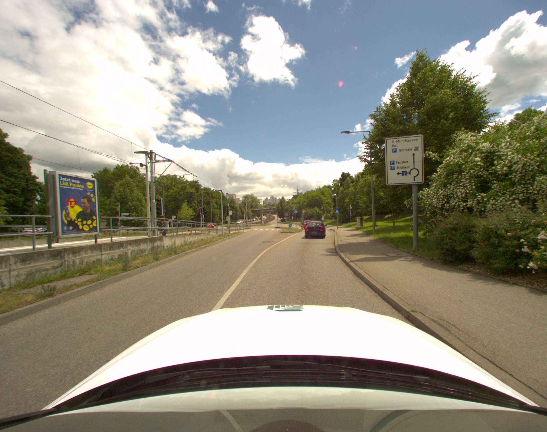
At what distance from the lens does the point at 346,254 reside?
878cm

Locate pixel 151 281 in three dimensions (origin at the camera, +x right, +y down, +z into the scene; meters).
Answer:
(-3.29, 1.74, 6.04)

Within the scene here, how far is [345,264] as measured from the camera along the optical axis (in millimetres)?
7565

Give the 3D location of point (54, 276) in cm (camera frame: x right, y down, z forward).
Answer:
(-577, 158, 601)

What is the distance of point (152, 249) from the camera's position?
32.4 ft

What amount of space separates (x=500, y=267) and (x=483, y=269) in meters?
0.32

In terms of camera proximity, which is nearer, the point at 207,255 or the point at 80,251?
the point at 80,251

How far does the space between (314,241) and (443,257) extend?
30.7ft

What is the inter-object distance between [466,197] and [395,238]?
6421 millimetres

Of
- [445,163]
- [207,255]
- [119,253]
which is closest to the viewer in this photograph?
[445,163]

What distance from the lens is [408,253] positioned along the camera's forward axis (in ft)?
27.0

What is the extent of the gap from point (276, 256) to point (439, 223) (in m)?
5.92

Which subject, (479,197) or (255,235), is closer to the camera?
(479,197)

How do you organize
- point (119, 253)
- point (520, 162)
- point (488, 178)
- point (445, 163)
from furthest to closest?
point (119, 253)
point (445, 163)
point (488, 178)
point (520, 162)

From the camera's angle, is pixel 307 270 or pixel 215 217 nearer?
pixel 307 270

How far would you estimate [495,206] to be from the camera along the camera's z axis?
5702mm

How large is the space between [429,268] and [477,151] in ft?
15.1

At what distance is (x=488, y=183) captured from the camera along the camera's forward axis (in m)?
6.55

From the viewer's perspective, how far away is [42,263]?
233 inches

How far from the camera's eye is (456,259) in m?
6.09

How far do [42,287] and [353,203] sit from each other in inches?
1427

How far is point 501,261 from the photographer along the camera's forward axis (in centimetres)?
455

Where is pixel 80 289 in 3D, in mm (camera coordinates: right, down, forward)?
(-4253, 1608, 5011)
